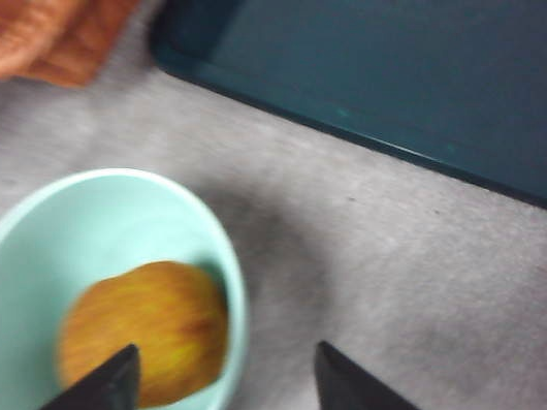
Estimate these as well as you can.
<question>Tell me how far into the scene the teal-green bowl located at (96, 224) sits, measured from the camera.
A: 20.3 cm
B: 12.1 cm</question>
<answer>A</answer>
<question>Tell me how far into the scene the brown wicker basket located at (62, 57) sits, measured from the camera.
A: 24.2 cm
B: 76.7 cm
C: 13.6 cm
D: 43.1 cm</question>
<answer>A</answer>
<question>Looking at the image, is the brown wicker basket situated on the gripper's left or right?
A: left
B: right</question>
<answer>A</answer>
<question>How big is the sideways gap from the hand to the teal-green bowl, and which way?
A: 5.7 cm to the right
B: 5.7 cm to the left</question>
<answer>B</answer>
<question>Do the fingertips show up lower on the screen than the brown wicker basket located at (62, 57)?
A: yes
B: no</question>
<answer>A</answer>
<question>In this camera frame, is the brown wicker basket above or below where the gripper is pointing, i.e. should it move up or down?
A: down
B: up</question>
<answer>B</answer>
